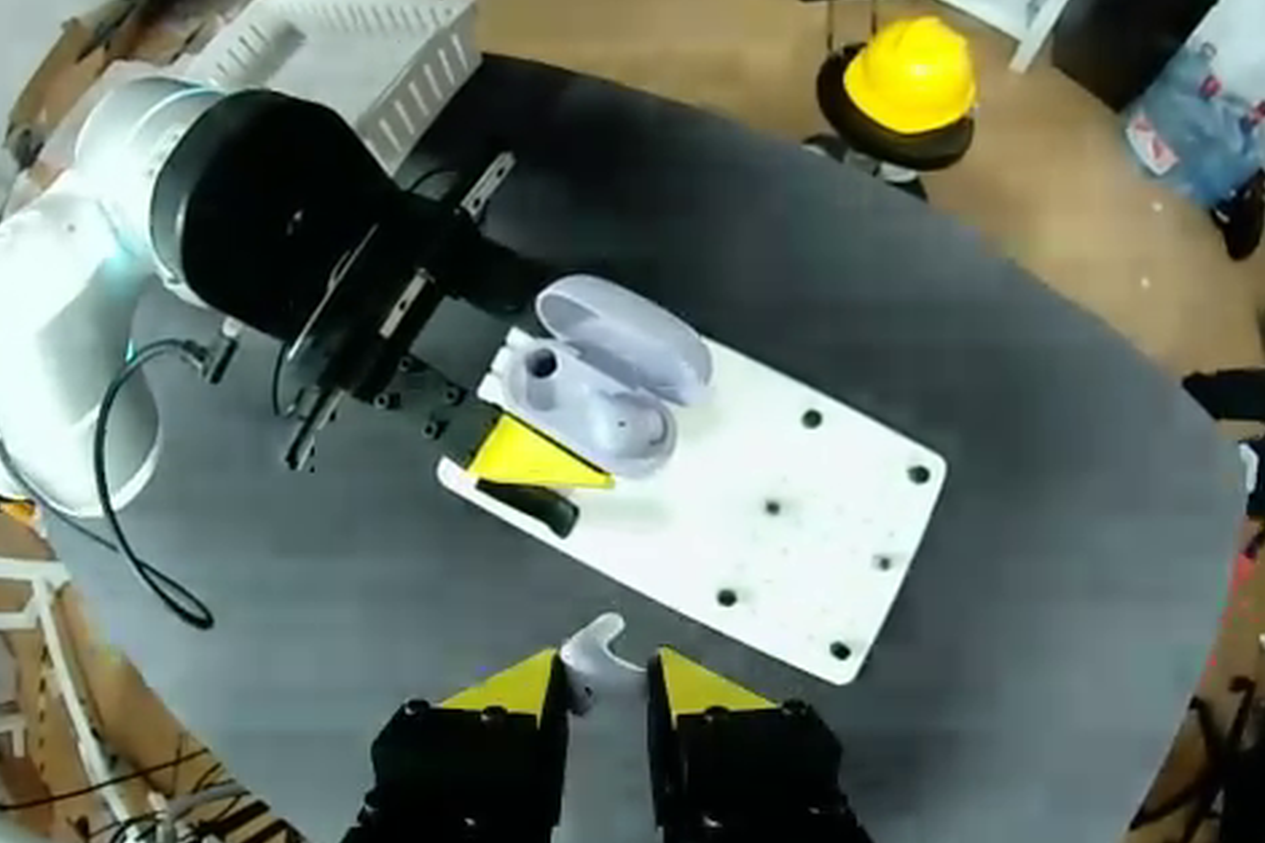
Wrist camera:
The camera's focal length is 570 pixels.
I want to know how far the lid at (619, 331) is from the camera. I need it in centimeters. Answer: 13.8
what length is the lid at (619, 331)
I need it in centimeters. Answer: 4.8
